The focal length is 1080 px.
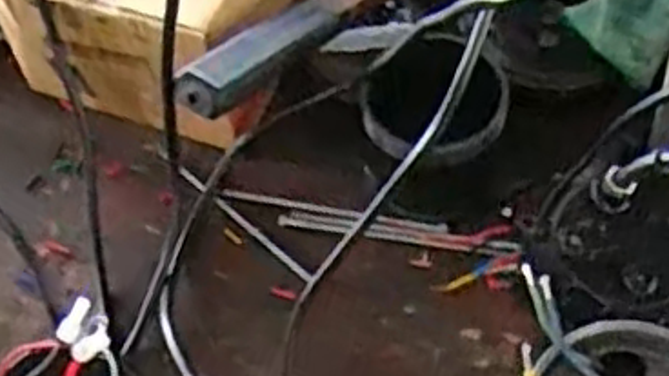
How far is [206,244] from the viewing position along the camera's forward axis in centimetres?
72.4

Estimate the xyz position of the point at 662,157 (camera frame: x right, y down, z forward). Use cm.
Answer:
(18.2, -1.7, 60.0)

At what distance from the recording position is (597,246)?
2.047ft

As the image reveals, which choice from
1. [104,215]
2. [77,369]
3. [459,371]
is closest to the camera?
[77,369]

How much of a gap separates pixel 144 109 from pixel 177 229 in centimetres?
9.0

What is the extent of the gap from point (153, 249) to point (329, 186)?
0.132 m

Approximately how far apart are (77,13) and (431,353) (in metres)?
0.309

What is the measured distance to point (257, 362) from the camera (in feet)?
2.219

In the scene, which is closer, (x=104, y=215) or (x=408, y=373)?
(x=408, y=373)

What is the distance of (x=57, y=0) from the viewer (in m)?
0.680

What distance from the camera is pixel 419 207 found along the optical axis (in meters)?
0.767

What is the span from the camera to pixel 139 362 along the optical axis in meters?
0.679

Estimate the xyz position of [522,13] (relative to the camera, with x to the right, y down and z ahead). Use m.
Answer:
(0.130, -0.121, 0.744)

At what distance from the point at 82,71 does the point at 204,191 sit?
11.5 centimetres

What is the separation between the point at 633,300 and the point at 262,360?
0.225 m

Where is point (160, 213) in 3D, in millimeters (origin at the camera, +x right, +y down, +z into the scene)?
(-122, 18, 764)

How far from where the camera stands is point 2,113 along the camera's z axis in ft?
2.809

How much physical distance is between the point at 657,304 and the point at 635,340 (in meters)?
0.152

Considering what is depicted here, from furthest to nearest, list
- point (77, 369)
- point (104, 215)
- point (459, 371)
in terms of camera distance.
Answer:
1. point (104, 215)
2. point (459, 371)
3. point (77, 369)

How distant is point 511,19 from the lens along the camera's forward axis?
2.442ft

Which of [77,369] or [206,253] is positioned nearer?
[77,369]

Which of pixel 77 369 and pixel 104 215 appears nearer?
pixel 77 369

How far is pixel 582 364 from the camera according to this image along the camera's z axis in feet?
1.522
